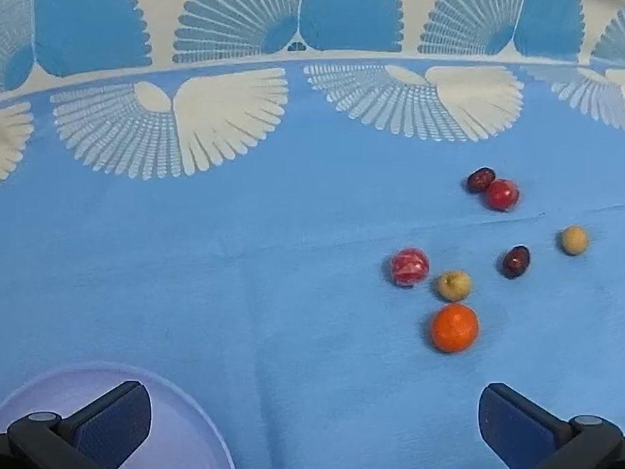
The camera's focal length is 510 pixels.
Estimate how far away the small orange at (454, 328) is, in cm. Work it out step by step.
Physical size ≈ 3.8 cm
Endpoints: (454, 303), (454, 353)
Size in the image = 353 - 303 = 50 px
Depth = focal length × physical size / size in the image = 510 × 3.8 / 50 = 38.8 cm
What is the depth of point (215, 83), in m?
0.555
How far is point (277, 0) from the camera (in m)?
0.524
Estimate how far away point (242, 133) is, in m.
0.524
